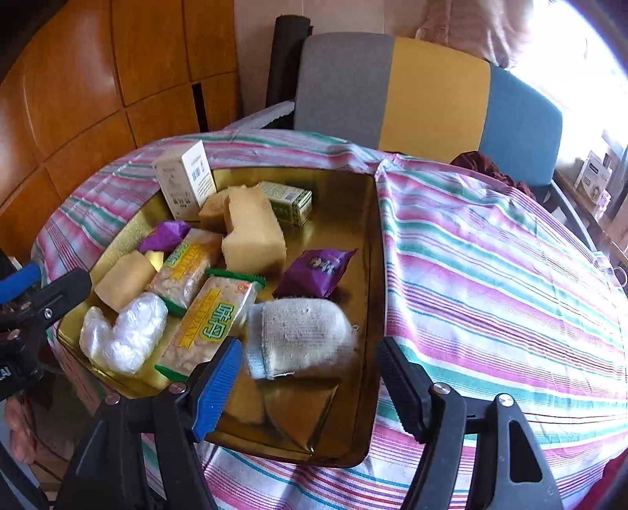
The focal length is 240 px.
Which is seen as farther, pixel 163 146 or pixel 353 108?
pixel 353 108

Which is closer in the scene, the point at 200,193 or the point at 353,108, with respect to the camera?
the point at 200,193

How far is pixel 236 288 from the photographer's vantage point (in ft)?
0.633

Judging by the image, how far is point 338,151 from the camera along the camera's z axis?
1.328 ft

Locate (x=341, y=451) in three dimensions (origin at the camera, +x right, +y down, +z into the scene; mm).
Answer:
(23, 125, 134)

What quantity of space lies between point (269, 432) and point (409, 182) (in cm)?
38.8

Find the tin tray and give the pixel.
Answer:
[369, 275]

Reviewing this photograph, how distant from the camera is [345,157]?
1.243 ft

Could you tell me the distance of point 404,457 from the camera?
0.122 m

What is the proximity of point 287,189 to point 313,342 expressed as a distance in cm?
19.5

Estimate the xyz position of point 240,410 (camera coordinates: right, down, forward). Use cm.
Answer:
(-5.1, 10.3, 15.6)

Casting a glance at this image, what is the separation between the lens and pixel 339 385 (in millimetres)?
167

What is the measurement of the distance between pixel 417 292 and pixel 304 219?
14.9 cm

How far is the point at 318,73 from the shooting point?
72.1cm

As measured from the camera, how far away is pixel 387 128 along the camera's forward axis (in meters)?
0.758

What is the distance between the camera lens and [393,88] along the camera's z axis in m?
0.650

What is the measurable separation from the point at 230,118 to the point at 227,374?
1451 millimetres

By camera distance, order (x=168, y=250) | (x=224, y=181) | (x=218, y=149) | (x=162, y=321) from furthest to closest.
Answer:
(x=218, y=149), (x=224, y=181), (x=168, y=250), (x=162, y=321)
